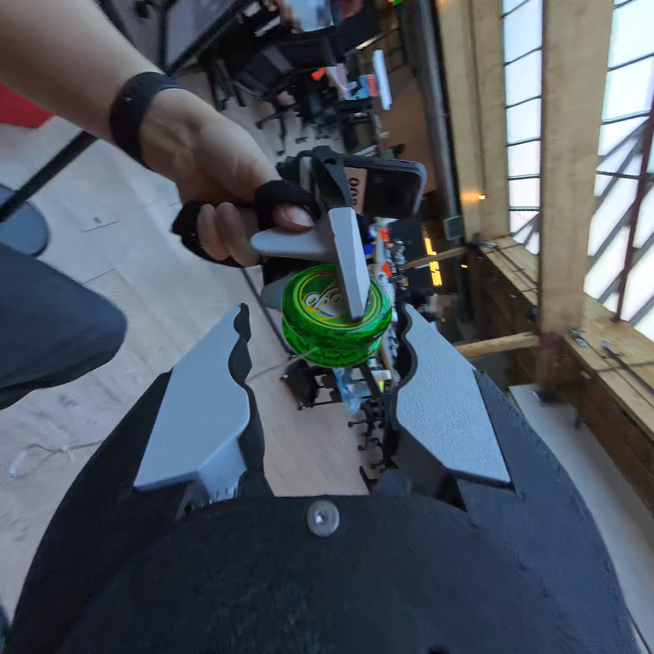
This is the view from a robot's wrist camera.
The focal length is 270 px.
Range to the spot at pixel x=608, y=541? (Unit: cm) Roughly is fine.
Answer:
about 342 centimetres
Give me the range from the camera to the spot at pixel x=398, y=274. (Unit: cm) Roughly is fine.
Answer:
about 357 centimetres
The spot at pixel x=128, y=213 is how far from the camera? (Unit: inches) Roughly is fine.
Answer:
about 47 inches
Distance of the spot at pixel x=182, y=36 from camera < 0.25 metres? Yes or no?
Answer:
no
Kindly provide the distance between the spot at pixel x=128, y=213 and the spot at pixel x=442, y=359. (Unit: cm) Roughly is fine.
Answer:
about 151 centimetres
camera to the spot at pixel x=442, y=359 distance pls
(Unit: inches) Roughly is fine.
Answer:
about 4 inches
